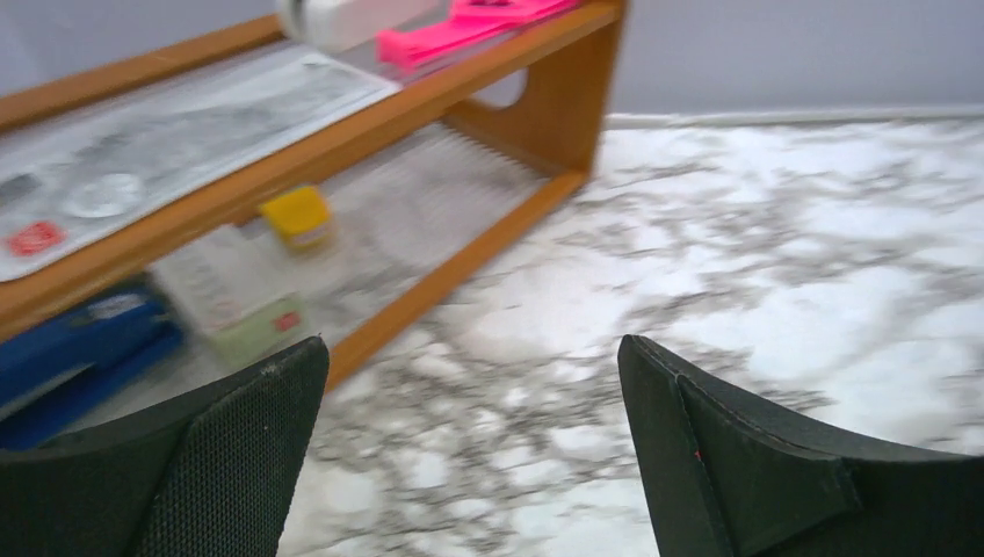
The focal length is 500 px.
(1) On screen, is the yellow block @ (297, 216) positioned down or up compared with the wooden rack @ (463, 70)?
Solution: Down
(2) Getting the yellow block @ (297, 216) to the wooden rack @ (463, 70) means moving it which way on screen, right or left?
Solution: Right
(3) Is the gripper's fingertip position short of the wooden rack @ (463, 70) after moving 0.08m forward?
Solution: Yep
